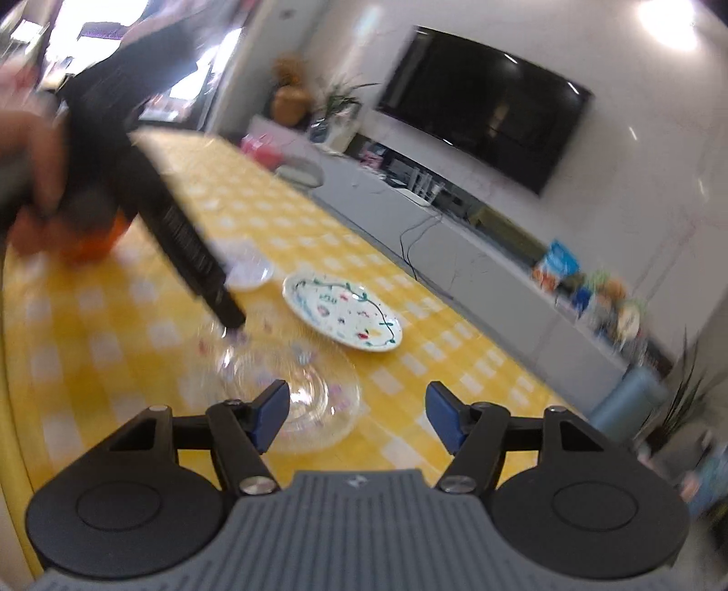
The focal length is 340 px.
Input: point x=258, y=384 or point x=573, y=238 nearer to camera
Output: point x=258, y=384
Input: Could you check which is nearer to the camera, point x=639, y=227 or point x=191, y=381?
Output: point x=191, y=381
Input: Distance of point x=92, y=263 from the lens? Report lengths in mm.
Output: around 269 mm
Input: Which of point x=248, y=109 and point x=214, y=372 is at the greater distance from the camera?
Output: point x=248, y=109
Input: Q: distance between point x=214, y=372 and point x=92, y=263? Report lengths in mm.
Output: around 186 mm
